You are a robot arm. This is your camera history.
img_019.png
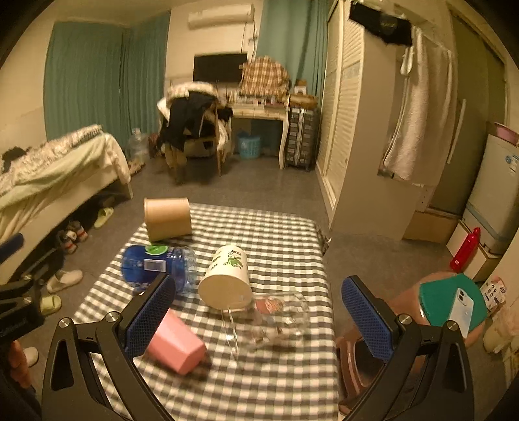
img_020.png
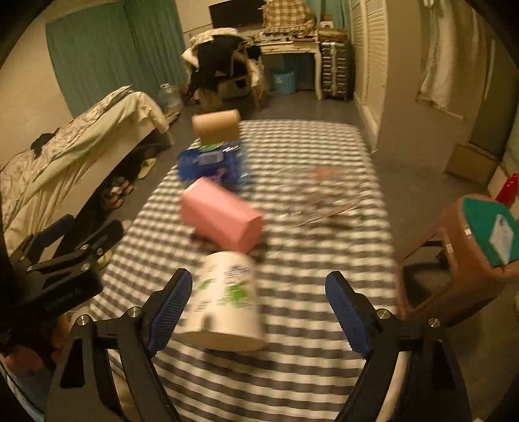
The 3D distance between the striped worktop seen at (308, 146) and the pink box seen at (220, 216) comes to 9.8 inches.
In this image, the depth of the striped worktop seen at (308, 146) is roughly 14.4 inches.
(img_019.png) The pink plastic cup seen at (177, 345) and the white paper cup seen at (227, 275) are 4.0 inches apart.
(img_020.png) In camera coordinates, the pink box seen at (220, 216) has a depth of 8.2 inches.
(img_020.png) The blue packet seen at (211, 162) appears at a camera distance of 10.8 inches.
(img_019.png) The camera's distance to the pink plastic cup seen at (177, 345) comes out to 6.3 inches.
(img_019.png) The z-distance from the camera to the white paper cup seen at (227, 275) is 9.0 inches.
